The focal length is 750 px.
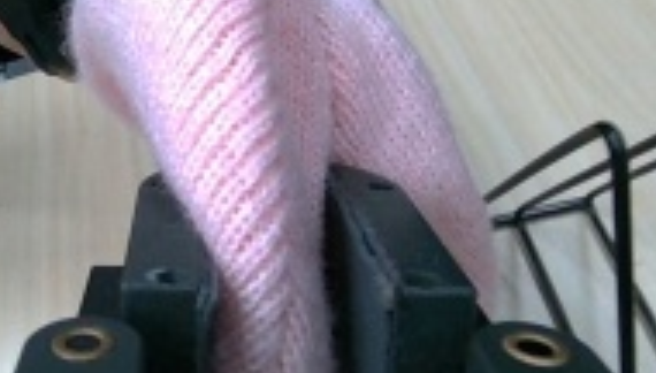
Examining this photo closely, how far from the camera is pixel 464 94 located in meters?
0.41

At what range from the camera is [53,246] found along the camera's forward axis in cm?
37.1

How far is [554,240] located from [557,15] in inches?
5.69

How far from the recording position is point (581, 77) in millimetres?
406

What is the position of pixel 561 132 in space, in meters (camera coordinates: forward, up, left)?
(0.386, 0.026, -0.109)

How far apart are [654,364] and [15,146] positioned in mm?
332

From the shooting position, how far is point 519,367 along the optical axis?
0.229 ft

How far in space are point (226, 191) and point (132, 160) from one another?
0.33 m

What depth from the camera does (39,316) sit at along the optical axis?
13.66 inches

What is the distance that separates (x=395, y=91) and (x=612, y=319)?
0.24 m

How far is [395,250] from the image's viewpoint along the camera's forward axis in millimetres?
84

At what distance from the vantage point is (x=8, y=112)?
432 millimetres

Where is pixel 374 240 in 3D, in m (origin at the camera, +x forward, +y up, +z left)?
(0.087, -0.006, -0.005)

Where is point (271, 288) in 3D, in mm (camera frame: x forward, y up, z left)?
(83, -11, 7)

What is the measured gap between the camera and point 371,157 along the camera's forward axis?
11.7 cm

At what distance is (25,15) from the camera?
21.1cm

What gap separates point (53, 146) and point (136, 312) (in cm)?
36.7

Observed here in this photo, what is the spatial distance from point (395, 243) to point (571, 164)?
0.31m
